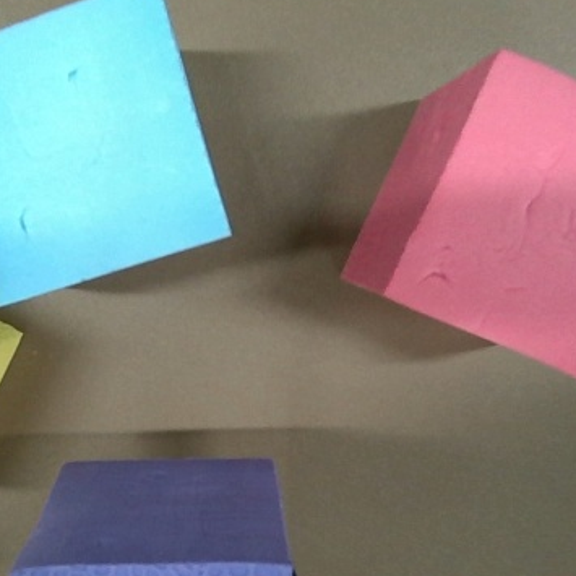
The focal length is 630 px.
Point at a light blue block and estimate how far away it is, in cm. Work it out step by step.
Position in the image: (62, 117)
Edge pixels: (32, 20), (115, 269)
Size in pixels = √((115 - 32)² + (269 - 20)²) = 262 px
True size ≈ 5.9 cm
Depth = focal length · true size / size in pixels = 630 · 5.9 / 262 = 14.2 cm
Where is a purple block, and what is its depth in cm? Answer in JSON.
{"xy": [153, 571], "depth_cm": 13.0}
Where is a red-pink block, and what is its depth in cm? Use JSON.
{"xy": [542, 203], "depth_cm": 14.3}
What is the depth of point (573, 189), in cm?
14.2
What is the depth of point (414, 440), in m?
0.217
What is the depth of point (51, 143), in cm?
14.6
